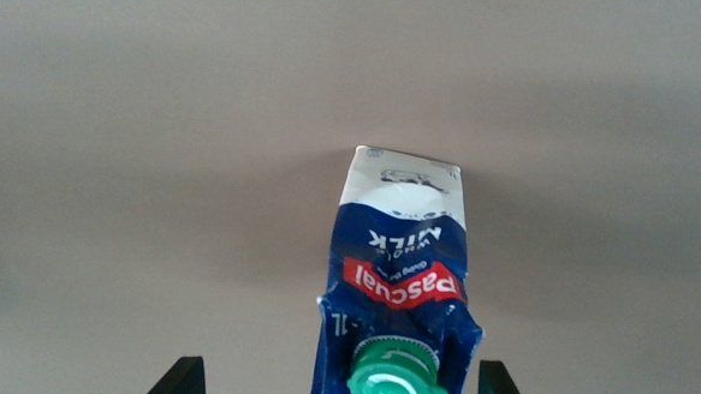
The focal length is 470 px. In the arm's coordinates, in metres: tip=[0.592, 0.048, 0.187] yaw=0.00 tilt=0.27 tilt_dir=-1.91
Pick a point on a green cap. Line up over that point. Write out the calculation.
Green cap: at (393, 380)
Going straight down, the gripper lands at: (346, 371)
Offset right in the image ~ 0.017 m
Offset up in the image ~ 0.002 m
Image right, in the arm's axes = (cos(yaw), sin(yaw)) = (cos(0.00), sin(0.00)) = (1.000, 0.000)
Image up, in the arm's axes = (-sin(yaw), cos(yaw)) = (0.000, 1.000)
Move = offset right * image right + offset up * image up = 0.017 * (1.000, 0.000) + 0.002 * (0.000, 1.000) = (0.017, 0.002) m
New position = tip + move = (0.592, 0.048) + (0.017, 0.002) = (0.609, 0.050) m
Distance to move = sqrt(0.017**2 + 0.002**2) = 0.017 m
Already lined up (within 0.02 m)? 0.017 < 0.02, so yes
